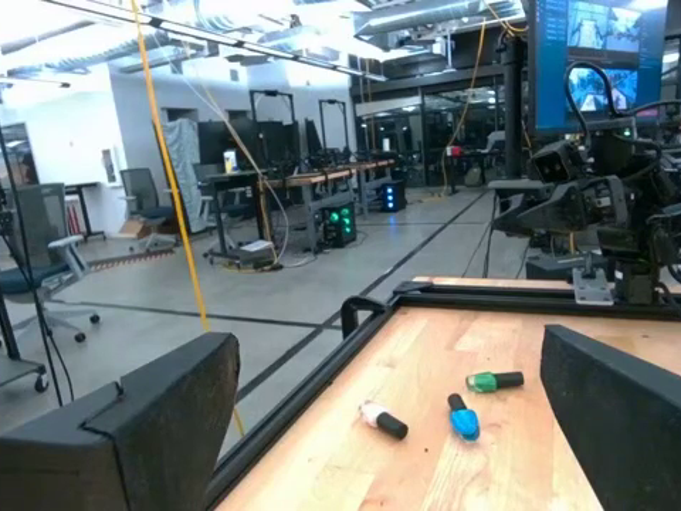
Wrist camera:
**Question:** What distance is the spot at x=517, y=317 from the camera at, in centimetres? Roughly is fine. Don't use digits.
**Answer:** seventy-one centimetres

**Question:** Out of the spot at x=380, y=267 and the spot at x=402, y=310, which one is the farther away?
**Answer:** the spot at x=380, y=267

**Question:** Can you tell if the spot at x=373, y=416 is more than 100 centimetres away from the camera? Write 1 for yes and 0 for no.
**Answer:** 0

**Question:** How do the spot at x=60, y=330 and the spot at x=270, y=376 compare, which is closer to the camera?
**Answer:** the spot at x=270, y=376

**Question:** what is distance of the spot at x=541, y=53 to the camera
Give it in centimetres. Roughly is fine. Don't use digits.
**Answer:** one hundred ten centimetres

